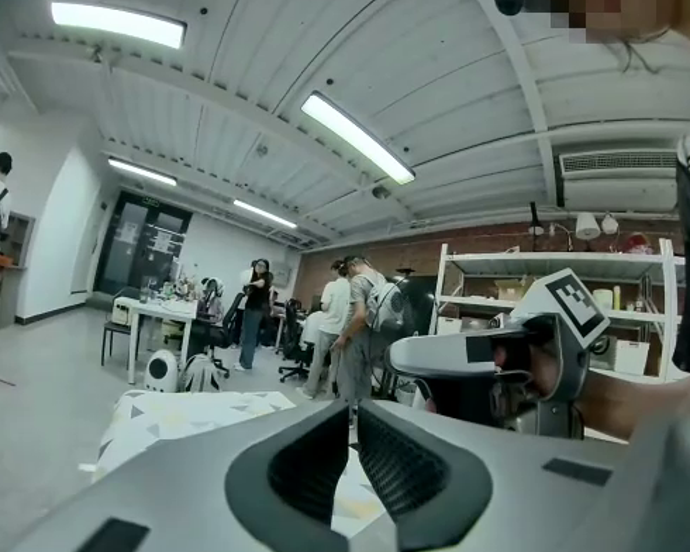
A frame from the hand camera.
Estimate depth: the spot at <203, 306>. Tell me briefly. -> 3.12 meters from the camera.
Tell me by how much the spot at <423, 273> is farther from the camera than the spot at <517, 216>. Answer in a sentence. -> I'd say 0.98 meters.
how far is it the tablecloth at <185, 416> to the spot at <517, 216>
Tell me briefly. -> Around 3.28 meters.
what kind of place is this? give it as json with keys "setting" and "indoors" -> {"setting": "workshop or office space", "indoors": true}
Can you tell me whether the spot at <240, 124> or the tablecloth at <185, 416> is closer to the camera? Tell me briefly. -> Closer: the tablecloth at <185, 416>
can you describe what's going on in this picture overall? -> it's a wide-angle view from a gripper, with its two dark jaws at the bottom and another hand-held device with a black and white marker on the right. behind that is a big room where a few people are standing around near desks and chairs. there are shelves along the right side and long lights on the ceiling.
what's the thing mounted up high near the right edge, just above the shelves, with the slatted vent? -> looks like an air conditioner
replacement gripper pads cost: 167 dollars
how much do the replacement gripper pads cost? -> 167 dollars
